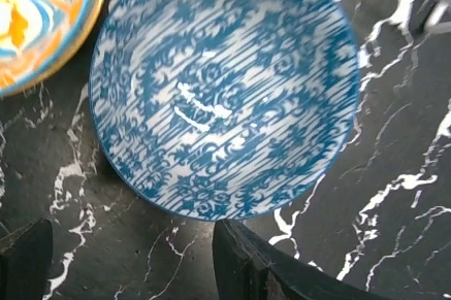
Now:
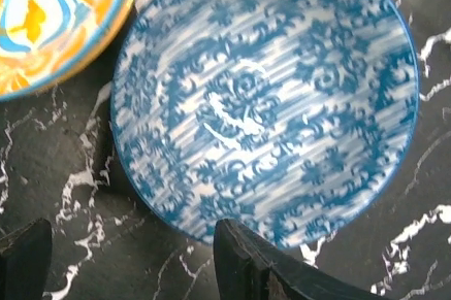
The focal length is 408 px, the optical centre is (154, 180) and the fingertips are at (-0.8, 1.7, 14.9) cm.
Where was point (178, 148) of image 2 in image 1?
[155, 135]
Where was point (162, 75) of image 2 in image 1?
[136, 70]
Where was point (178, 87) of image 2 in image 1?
[151, 80]
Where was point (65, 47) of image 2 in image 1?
[44, 48]
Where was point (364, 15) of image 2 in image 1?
[306, 5]
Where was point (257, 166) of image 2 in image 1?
[229, 147]
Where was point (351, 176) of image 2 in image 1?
[309, 148]
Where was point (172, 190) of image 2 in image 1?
[151, 171]
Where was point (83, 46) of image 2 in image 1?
[59, 46]
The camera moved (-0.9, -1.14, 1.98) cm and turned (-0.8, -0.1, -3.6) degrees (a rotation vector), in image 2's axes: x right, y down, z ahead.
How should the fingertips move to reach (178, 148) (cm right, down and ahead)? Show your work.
Same point in image 1: (155, 135)
Lens distortion: small
Corrected for the turn = (155, 135) rotated by (0.8, 0.1, 3.6) degrees = (159, 129)
Shift in x = 159 - 178 = -19 px
Pixels from centre = 159 - 154 = 5 px
Depth = (focal length × move right - pixels from centre × move ahead) / shift = (408 × (-0.9) - 5 × 1.98) / (-19) = (-367.2 - 9.9) / (-19) = -377.1 / (-19) = 19.8 cm
Right of the camera = (x - centre x) × depth / focal length = (178 - 154) × 19.8 / 408 = 1.2 cm
Down from the camera = (y - centre y) × depth / focal length = (148 - 180) × 19.8 / 408 = -1.6 cm
From the fingertips = (right, down, depth) - fingertips = (1.2, -1.6, 19.8) - (-0.8, 1.7, 14.9) = (2.0, -3.3, 4.9) cm
Between the fingers? no
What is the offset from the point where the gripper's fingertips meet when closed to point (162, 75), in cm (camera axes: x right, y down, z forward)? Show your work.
Same point in image 1: (136, 70)
Lens distortion: small
Corrected for the turn = (136, 70) rotated by (0.8, 0.1, 3.6) degrees = (144, 63)
Shift in x = 144 - 162 = -18 px
Pixels from centre = 144 - 154 = -10 px
Depth = (focal length × move right - pixels from centre × move ahead) / shift = (408 × (-0.9) - (-10) × 1.98) / (-18) = (-367.2 - (-19.8)) / (-18) = -347.4 / (-18) = 19.3 cm
Right of the camera = (x - centre x) × depth / focal length = (162 - 154) × 19.3 / 408 = 0.4 cm
Down from the camera = (y - centre y) × depth / focal length = (75 - 180) × 19.3 / 408 = -5.0 cm
From the fingertips = (right, down, depth) - fingertips = (0.4, -5.0, 19.3) - (-0.8, 1.7, 14.9) = (1.2, -6.7, 4.4) cm
Between the fingers? no
